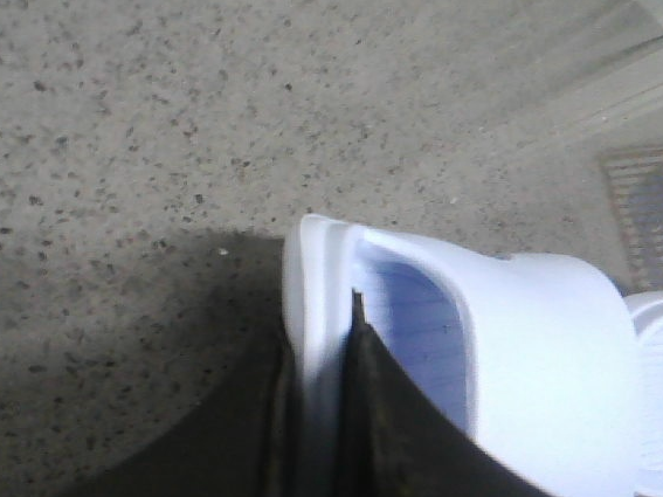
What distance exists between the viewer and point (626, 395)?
18.1 cm

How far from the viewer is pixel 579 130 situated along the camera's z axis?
0.443m

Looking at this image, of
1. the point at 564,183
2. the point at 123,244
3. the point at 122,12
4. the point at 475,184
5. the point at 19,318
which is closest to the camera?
the point at 19,318

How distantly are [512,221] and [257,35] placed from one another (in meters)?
0.175

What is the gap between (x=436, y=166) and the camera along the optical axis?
28.1 cm

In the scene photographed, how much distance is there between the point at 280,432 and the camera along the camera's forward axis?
8.8cm

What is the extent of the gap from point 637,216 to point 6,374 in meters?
0.476

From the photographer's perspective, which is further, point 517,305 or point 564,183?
point 564,183

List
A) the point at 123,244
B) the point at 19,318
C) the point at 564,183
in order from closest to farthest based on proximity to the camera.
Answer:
the point at 19,318 < the point at 123,244 < the point at 564,183

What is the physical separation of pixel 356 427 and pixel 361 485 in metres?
0.014

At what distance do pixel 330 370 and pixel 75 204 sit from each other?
84 millimetres

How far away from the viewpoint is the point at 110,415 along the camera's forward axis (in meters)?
0.141

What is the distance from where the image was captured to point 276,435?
86 mm

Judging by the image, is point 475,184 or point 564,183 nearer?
point 475,184

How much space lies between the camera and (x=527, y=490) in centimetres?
6.7

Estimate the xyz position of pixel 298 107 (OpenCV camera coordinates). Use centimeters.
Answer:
(-1.3, -5.5, 22.3)

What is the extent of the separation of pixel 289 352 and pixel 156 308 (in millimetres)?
61

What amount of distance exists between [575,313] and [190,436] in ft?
0.464

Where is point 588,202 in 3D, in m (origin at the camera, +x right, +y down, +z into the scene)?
(0.181, -0.032, 0.408)

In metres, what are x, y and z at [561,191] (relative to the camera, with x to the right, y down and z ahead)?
(0.151, -0.038, 0.381)

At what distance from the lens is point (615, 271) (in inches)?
15.86

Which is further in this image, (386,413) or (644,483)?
(644,483)

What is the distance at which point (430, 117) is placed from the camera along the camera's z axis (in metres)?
0.292
